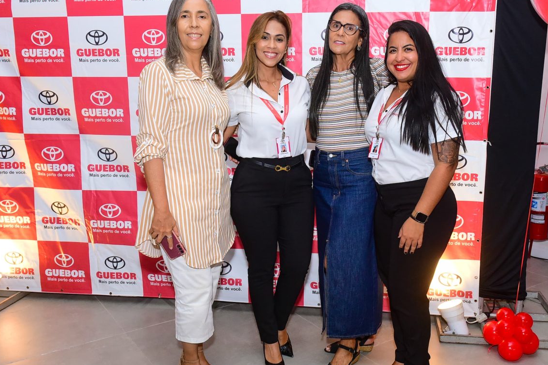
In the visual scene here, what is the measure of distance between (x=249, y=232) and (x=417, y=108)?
3.00ft

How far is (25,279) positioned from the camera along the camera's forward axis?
349 cm

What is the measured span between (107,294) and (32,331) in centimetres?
54

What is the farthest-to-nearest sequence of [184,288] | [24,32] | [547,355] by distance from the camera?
[24,32] > [547,355] > [184,288]

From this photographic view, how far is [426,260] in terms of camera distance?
2105 millimetres

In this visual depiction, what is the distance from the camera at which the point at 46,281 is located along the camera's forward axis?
11.4 ft

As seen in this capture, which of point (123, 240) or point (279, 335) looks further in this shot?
point (123, 240)

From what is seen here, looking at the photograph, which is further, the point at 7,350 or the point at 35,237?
the point at 35,237

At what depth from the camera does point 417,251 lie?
6.83ft

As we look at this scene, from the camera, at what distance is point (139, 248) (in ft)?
7.38

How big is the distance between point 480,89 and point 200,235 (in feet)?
5.96

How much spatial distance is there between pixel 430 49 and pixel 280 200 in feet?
2.94

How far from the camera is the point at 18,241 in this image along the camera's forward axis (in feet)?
11.4

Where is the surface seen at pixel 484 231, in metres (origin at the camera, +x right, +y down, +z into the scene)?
(1.31, 0.31, 3.14)

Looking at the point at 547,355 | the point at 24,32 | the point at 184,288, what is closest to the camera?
the point at 184,288

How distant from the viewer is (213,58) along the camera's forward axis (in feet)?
7.56

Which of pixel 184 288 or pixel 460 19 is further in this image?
pixel 460 19

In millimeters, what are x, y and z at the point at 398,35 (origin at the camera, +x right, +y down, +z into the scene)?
(506, -597, 2086)

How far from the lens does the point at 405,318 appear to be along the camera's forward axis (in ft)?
7.19

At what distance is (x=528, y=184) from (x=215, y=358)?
6.86 ft

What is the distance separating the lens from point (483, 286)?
3.20 meters

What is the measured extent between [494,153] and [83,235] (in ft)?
8.74

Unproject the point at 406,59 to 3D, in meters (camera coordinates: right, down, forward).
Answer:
(0.54, -0.50, 2.07)
